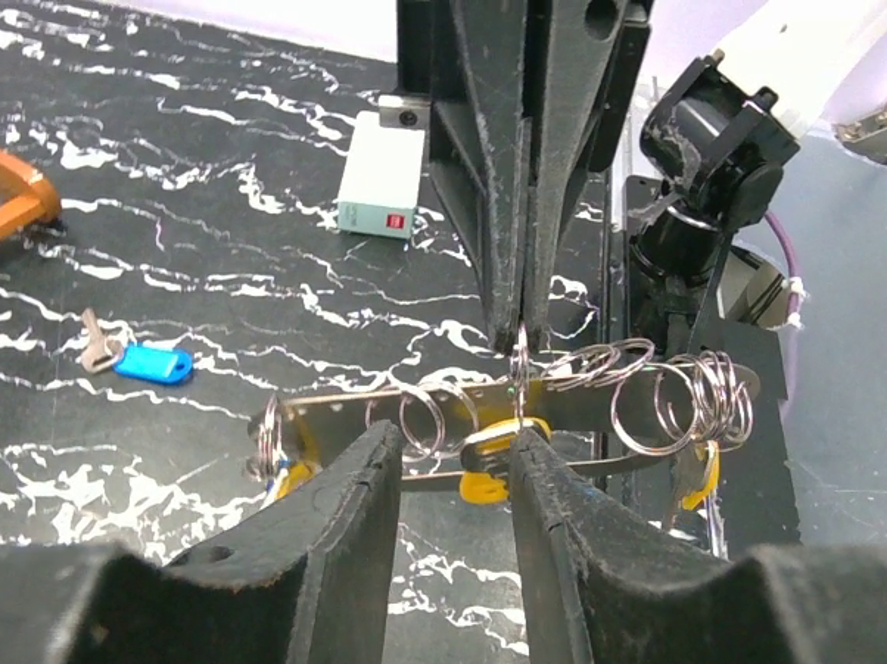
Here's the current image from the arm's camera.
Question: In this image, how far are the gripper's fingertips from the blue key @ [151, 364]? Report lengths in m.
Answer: Something like 0.295 m.

